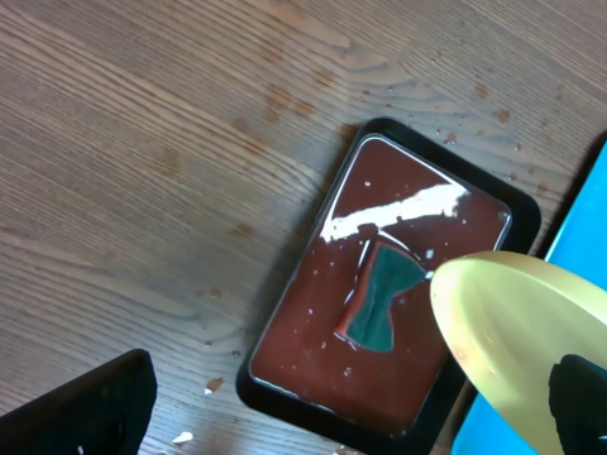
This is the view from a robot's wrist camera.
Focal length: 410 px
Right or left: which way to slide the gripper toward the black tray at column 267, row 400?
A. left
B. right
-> A.
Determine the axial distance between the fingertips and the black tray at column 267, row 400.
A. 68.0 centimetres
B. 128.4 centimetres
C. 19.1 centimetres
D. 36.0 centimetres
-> C.
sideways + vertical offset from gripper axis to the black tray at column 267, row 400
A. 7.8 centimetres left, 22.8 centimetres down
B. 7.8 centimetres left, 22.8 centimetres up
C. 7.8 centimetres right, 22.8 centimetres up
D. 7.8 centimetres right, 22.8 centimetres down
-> A.
